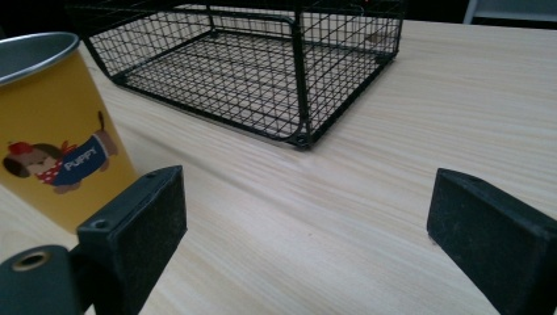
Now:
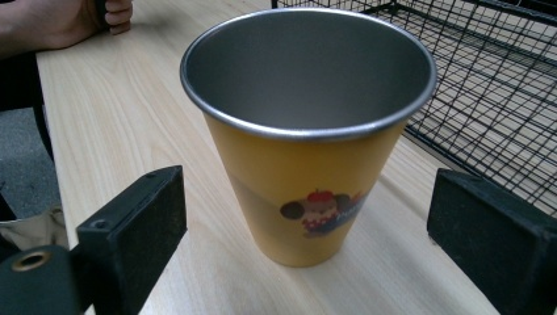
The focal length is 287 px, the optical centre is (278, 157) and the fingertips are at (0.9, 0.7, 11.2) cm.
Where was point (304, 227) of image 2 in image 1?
[44, 182]
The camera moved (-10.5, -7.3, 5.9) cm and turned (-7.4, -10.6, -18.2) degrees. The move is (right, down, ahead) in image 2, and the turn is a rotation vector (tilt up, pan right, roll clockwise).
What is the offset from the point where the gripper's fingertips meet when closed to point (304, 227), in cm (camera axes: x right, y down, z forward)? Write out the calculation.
Match in image 1: (44, 182)
Lens distortion: small
Without the rotation = (44, 182) rotated by (7.4, 10.6, 18.2) degrees = (128, 86)
Parallax in x = 128 - 304 = -176 px
Pixels from centre = 128 - 278 = -150 px
Depth = (focal length · move right - pixels from centre · move ahead) / parallax = (287 · (-10.5) - (-150) · 5.9) / (-176) = (-3013.5 - (-885)) / (-176) = -2128.5 / (-176) = 12.1 cm
Right of the camera = (x - centre x) · depth / focal length = (304 - 278) · 12.1 / 287 = 1.1 cm
Down from the camera = (y - centre y) · depth / focal length = (227 - 157) · 12.1 / 287 = 3.0 cm
From the fingertips = (right, down, depth) - fingertips = (1.1, 3.0, 12.1) - (0.9, 0.7, 11.2) = (0.2, 2.3, 0.9) cm
Between the fingers? no
